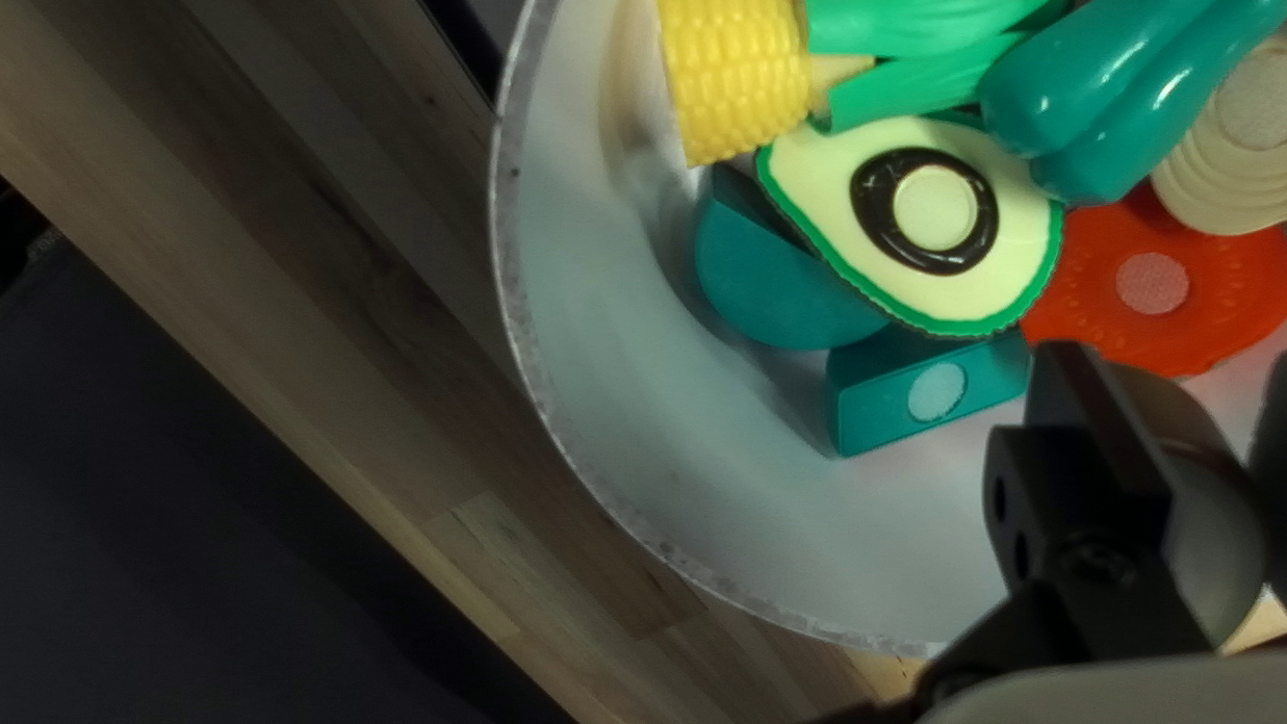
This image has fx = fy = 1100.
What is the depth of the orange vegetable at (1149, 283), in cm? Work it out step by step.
Physical size ≈ 4.9 cm
Endpoints: (1060, 255), (1280, 324)
Size in pixels = sqrt((1280 - 1060)^2 + (324 - 255)^2) = 231 px
Distance = focal length * physical size / size in pixels = 1100 * 4.9 / 231 = 23.3 cm
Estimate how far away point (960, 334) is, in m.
0.235
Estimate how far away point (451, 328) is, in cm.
36.6
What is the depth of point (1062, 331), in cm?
24.2
